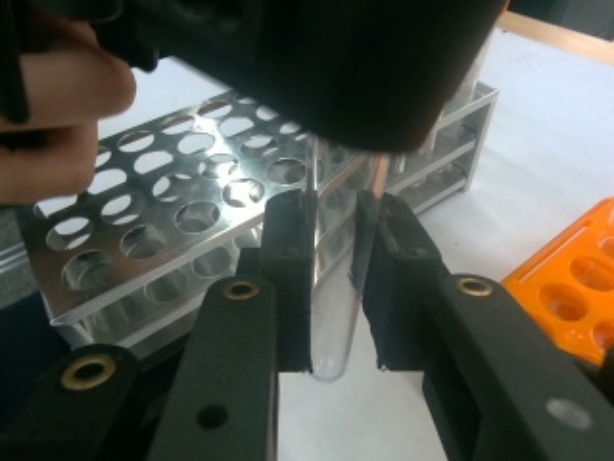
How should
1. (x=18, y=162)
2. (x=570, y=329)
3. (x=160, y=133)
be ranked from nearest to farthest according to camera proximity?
(x=18, y=162), (x=570, y=329), (x=160, y=133)

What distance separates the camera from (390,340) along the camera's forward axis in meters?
0.083

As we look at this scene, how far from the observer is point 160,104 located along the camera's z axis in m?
0.375

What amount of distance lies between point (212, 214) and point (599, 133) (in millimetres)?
310

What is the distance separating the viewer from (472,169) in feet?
0.885

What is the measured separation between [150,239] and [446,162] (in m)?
0.171

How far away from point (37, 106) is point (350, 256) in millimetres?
88

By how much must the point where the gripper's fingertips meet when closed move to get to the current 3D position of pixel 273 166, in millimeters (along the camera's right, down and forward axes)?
(-23, -37, 85)

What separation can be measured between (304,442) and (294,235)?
0.433ft

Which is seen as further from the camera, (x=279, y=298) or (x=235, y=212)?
(x=235, y=212)

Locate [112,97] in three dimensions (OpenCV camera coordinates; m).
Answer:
(-0.055, -0.038, 0.117)

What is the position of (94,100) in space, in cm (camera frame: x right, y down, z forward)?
(-5.9, -3.6, 11.4)

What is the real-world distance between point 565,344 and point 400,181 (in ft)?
0.368

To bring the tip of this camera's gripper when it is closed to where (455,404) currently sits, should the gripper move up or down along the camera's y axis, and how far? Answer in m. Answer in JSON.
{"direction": "down", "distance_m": 0.023}

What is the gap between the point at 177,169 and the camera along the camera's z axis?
0.198 m

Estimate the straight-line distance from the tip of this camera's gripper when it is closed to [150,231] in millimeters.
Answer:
94

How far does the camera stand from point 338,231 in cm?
7.6

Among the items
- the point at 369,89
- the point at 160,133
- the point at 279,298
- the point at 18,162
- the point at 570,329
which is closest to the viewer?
the point at 369,89

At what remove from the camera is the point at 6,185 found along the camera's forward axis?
0.366 feet

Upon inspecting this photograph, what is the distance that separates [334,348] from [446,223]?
0.617 ft

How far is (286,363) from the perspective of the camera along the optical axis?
82 millimetres

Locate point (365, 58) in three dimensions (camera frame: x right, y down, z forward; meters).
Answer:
(0.007, -0.020, 0.048)

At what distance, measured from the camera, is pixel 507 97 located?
363mm

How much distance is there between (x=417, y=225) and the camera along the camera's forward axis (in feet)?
0.291

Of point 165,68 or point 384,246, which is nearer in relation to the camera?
point 384,246

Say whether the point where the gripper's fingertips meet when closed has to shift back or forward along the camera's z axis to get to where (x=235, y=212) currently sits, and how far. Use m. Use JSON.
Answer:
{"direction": "forward", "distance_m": 0.065}

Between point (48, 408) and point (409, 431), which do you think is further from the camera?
point (409, 431)
